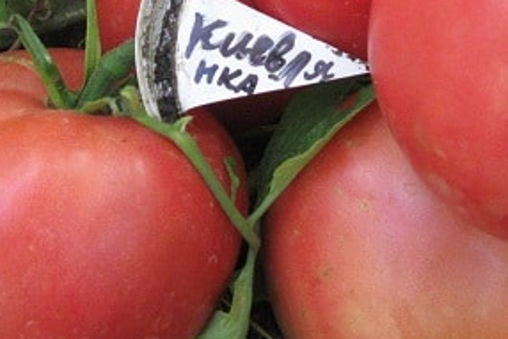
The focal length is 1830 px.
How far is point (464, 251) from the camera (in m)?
0.482
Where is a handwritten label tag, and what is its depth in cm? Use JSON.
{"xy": [221, 48], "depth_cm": 50.0}
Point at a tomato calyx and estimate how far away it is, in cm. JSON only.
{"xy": [128, 105], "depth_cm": 49.9}
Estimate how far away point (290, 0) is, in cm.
48.2
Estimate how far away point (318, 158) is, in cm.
50.4
